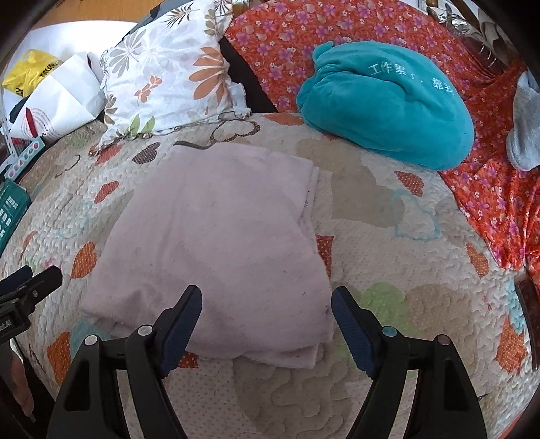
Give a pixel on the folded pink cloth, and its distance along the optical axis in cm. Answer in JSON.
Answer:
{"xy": [216, 243], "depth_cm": 16.2}

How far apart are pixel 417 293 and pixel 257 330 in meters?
0.167

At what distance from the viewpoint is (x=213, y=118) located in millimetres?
417

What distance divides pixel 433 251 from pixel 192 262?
26.8 centimetres

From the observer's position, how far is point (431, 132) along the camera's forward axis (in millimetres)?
235

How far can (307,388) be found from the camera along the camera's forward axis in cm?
12.0

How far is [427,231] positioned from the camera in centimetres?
21.5

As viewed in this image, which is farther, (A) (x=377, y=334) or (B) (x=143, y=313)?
(B) (x=143, y=313)

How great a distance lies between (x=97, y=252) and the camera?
0.209m

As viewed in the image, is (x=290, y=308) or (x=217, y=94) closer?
(x=290, y=308)

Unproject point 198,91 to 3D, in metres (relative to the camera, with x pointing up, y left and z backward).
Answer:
(0.313, 0.151, -0.367)

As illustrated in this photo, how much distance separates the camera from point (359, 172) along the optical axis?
0.936ft

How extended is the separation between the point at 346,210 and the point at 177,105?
42.3 cm

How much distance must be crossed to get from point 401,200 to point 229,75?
471 millimetres

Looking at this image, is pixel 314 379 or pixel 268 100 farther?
pixel 268 100

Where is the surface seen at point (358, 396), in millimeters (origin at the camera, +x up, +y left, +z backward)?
(-126, -71, -110)

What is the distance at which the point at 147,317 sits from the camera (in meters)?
0.123

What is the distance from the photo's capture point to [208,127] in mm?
398
